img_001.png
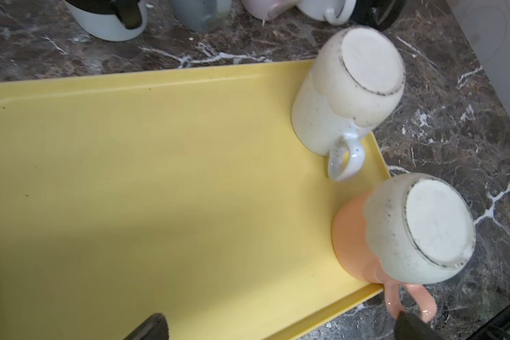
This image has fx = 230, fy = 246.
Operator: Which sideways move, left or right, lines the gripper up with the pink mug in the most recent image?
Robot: Right.
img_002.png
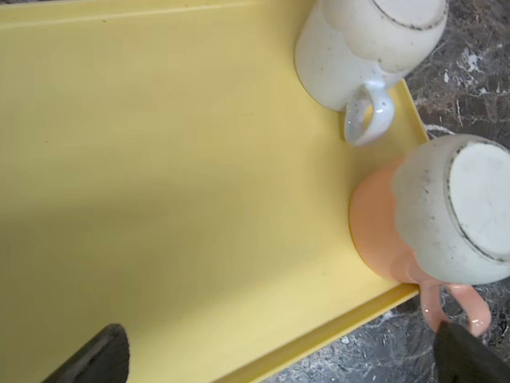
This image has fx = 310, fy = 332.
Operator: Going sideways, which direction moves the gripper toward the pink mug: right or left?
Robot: Right.
